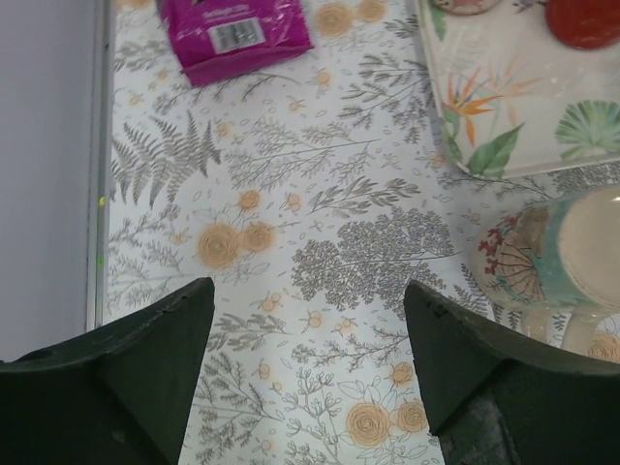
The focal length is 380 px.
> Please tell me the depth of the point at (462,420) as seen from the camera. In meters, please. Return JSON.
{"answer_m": 0.091}
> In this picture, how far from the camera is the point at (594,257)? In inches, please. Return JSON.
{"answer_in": 8.3}
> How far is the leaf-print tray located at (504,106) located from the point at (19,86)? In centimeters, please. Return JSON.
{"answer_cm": 46.0}
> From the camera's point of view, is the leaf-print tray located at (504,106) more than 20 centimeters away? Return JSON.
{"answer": true}
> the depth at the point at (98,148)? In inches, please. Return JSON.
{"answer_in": 16.6}
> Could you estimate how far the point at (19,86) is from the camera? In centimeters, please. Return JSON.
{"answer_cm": 35.1}
